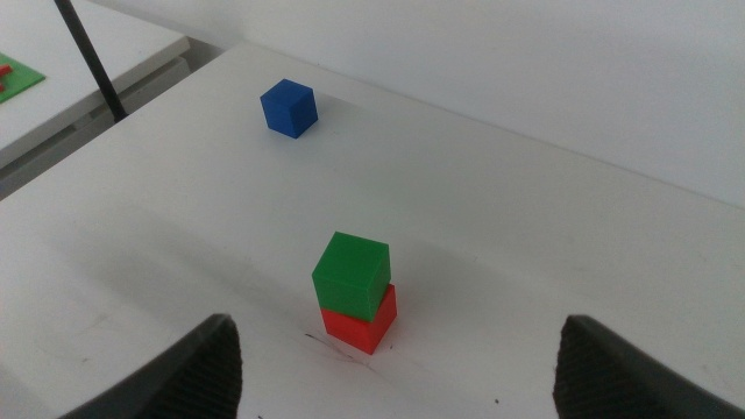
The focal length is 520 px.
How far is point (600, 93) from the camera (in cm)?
58.6
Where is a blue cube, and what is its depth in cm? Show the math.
Pixel: (288, 100)
Edges: (268, 126), (311, 88)
Span in the image = √((311 - 268)² + (126 - 88)²) = 57 px
True span ≈ 7.9 cm
Distance from the camera = focal length × true span / span in the image = 520 × 7.9 / 57 = 72.1 cm
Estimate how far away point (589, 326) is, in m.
0.108
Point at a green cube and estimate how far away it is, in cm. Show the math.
Pixel: (353, 268)
Edges: (340, 312), (362, 238)
Span in the image = √((362 - 340)² + (312 - 238)²) = 77 px
True span ≈ 6.6 cm
Distance from the camera = focal length × true span / span in the image = 520 × 6.6 / 77 = 44.6 cm
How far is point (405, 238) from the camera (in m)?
0.576
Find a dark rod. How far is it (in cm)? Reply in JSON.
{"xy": [78, 28], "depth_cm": 75.2}
